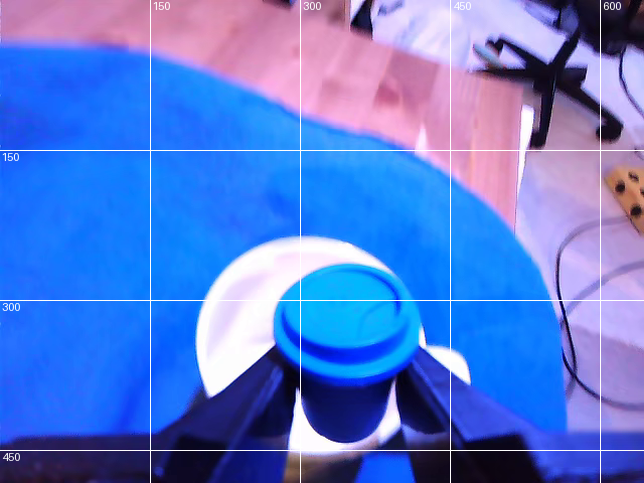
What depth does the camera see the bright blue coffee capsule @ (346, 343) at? 8.9 cm
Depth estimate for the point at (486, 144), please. 37.8 cm
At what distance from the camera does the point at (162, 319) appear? 22.7 cm
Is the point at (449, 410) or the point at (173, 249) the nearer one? the point at (449, 410)
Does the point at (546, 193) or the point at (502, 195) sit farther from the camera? the point at (546, 193)
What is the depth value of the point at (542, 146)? 161.6 cm
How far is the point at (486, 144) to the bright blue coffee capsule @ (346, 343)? 33.3 cm
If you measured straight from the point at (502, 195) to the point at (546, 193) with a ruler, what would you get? 128.1 cm
